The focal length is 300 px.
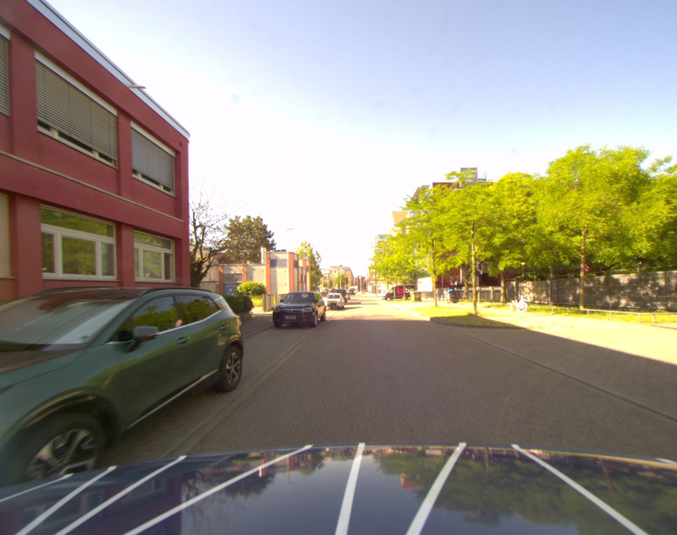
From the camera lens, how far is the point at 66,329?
302 cm

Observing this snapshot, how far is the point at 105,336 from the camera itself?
284cm

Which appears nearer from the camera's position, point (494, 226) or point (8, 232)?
point (8, 232)

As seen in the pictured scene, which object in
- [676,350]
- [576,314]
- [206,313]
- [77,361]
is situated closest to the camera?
[77,361]

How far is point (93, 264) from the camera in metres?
10.9

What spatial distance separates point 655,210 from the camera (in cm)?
1081

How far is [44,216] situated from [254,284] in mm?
23001

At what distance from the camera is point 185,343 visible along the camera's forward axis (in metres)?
3.72

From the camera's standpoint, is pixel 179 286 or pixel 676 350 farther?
pixel 179 286

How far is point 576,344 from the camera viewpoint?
7.57 meters

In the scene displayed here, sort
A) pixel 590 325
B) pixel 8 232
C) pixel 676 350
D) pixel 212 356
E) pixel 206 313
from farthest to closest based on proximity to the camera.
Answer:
pixel 590 325 → pixel 8 232 → pixel 676 350 → pixel 206 313 → pixel 212 356

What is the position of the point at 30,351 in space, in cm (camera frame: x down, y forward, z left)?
(71, 262, 251)

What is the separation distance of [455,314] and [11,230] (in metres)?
16.6

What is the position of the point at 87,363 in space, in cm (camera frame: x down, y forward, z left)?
(80, 258, 205)

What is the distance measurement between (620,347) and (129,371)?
33.2 ft

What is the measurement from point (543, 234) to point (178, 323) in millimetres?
17536

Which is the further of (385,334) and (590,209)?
(590,209)

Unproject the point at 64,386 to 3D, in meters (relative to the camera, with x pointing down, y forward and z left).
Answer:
(0.90, 2.35, 2.04)

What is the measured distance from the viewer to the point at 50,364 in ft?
8.47

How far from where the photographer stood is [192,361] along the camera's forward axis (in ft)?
12.2

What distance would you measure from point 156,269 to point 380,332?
931 cm

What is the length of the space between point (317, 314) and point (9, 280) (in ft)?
30.0

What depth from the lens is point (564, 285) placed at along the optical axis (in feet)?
73.8
